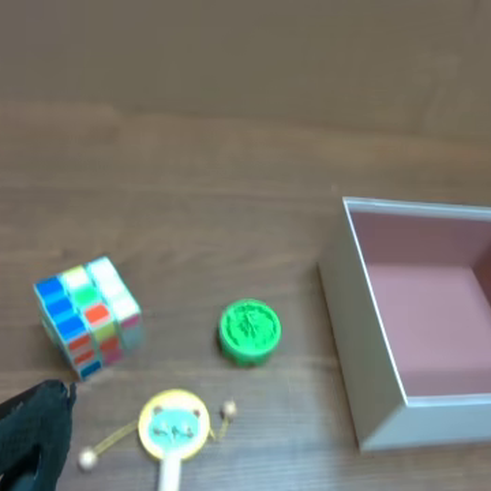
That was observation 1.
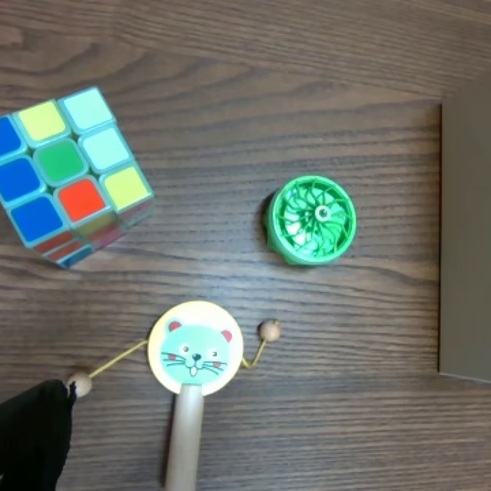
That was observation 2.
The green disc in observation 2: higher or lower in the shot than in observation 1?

higher

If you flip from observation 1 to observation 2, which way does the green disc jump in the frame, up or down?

up

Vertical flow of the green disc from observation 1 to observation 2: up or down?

up

